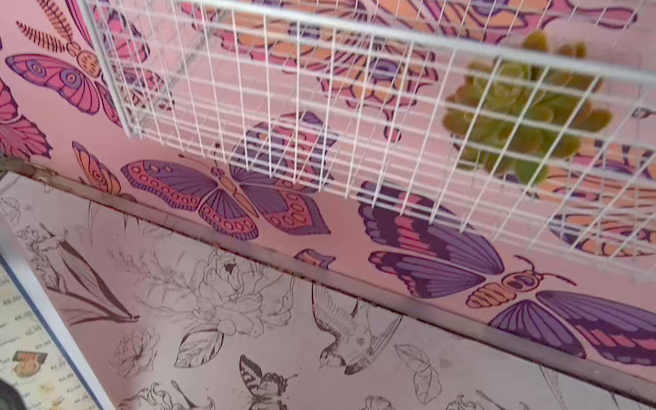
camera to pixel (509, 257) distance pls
About 0.492 metres

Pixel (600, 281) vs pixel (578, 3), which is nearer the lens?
Pixel (578, 3)

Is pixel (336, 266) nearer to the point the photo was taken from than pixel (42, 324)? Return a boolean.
False

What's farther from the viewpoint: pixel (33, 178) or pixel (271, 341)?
Pixel (33, 178)

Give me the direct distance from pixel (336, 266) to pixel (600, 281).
About 0.265 metres

